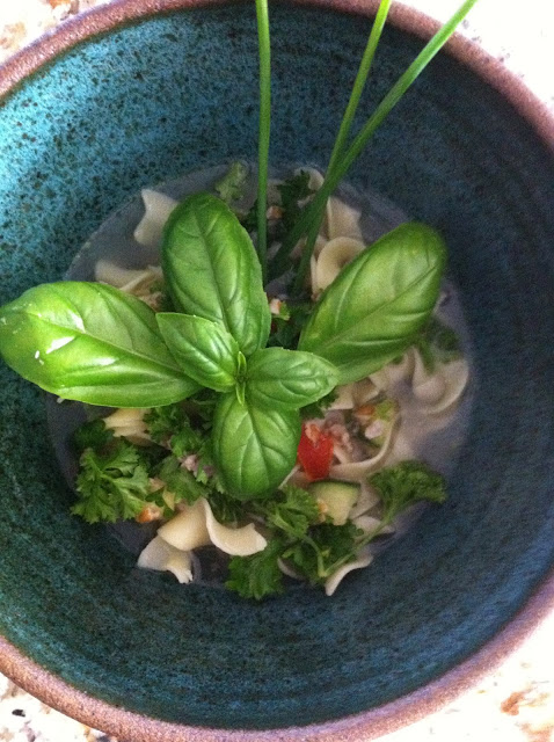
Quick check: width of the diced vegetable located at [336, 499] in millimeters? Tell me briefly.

11 millimetres or so.

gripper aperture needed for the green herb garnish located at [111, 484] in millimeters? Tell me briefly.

23 millimetres

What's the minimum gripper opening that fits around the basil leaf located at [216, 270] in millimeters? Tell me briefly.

Roughly 23 millimetres.

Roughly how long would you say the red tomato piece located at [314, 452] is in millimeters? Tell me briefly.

Estimated 16 millimetres.

